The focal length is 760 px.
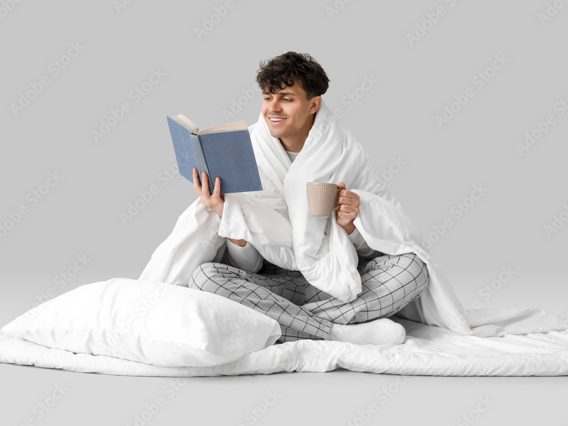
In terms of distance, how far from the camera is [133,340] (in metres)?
3.10

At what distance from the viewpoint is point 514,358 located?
320 cm

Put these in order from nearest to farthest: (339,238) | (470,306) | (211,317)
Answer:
(211,317) < (339,238) < (470,306)

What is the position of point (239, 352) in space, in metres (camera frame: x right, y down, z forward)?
(-0.18, 0.56, 3.10)

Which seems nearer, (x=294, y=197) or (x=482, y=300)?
(x=294, y=197)

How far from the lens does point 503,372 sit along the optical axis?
317 centimetres

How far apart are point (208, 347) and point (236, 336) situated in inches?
7.0

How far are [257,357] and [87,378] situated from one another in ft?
2.27

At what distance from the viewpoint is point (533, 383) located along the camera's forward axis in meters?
3.06

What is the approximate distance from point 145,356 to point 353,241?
4.05 feet

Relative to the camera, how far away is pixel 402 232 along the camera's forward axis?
3725mm

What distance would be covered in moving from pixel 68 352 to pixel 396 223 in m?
1.63

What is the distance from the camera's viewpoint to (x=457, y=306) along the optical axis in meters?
3.83

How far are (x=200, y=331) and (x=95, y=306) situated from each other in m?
0.54

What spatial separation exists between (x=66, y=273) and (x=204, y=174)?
2699 mm

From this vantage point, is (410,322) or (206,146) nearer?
(206,146)

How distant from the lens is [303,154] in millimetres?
3811

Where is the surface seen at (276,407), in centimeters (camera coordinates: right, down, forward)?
(-3, 70, 276)

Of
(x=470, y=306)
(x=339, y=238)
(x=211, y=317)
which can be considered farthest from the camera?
(x=470, y=306)

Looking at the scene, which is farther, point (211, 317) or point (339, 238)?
point (339, 238)

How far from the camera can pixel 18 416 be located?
266cm

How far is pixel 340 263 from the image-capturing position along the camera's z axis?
3643mm

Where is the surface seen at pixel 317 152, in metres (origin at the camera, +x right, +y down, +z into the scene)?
(0.17, -0.30, 3.82)
